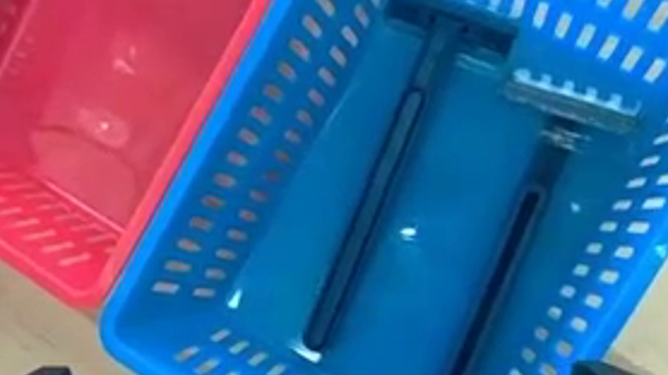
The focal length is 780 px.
(1) What is the distance between the camera and the surface at (553,106)?
Solution: 24.2cm
(2) What distance is the blue basket at (219,366) from the camera at?
Solution: 22.0cm
(3) If I'm looking through this camera, how far away is the surface at (215,20)?
Solution: 27.1cm
